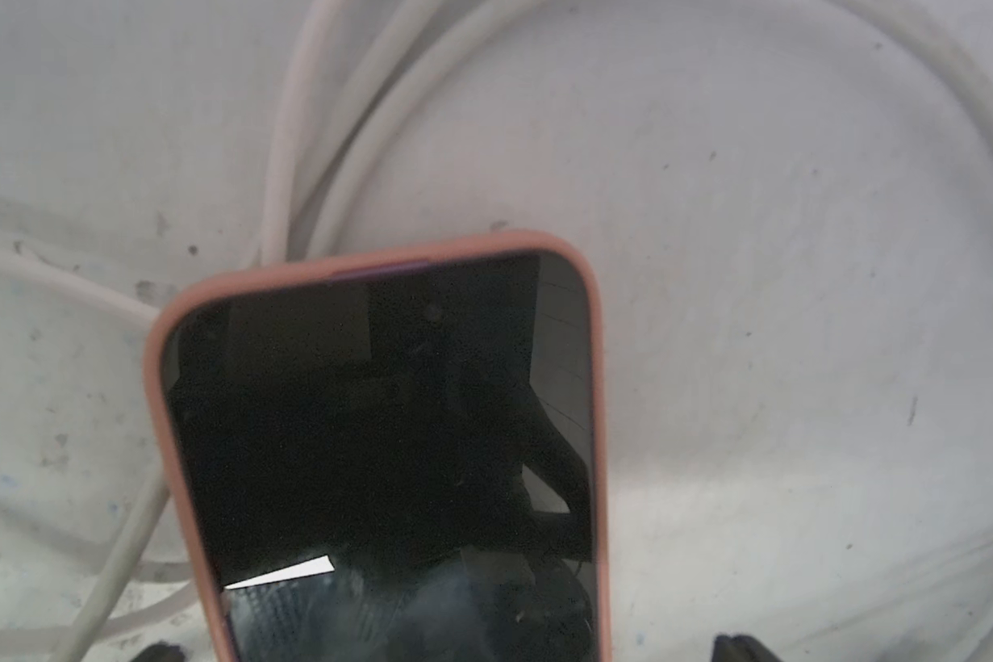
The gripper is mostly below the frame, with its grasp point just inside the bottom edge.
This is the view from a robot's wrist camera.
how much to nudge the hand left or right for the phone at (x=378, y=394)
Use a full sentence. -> The sideways correction needed to align the end effector with the phone is 8 mm left.
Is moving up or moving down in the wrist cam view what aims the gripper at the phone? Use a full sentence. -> In the wrist camera image, pointing straight at the phone requires the gripper to move up.
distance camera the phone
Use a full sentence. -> The image puts the phone at a depth of 87 mm.
